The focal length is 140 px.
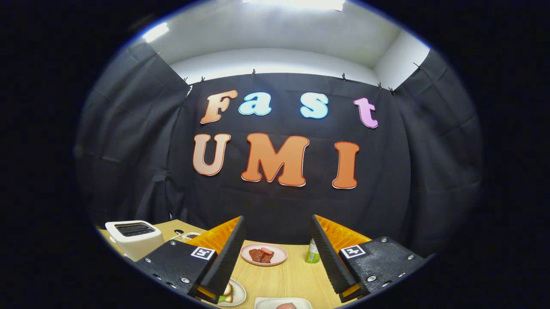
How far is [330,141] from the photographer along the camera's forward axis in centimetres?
78.4

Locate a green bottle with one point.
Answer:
(312, 253)

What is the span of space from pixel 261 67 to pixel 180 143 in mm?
1152

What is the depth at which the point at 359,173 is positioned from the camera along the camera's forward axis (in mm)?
731

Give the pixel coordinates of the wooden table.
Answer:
(292,274)

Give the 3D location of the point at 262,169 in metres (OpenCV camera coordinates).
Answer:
(-0.092, 0.062, 0.781)

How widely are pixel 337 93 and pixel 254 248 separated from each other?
124.3 cm

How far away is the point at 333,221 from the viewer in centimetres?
68.1

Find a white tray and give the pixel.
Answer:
(266, 303)

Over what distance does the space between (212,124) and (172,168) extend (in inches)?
19.70

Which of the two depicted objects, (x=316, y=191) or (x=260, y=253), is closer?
(x=260, y=253)

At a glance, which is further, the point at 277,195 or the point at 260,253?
the point at 277,195

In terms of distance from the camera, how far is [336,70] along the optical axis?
1.152 meters

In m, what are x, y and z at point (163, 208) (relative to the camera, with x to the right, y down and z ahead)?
(-0.881, 0.428, 0.740)

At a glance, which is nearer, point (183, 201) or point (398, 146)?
point (398, 146)

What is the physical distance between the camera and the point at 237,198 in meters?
0.769

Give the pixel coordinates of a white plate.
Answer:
[237,292]

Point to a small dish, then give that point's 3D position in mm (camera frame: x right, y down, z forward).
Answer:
[189, 235], at (-452, 435, 500)

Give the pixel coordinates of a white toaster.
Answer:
(133, 238)

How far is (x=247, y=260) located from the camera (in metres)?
0.401

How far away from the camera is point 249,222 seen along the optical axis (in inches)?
28.69

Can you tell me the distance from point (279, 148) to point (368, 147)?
56.0 centimetres

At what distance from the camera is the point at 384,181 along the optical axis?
69.4cm
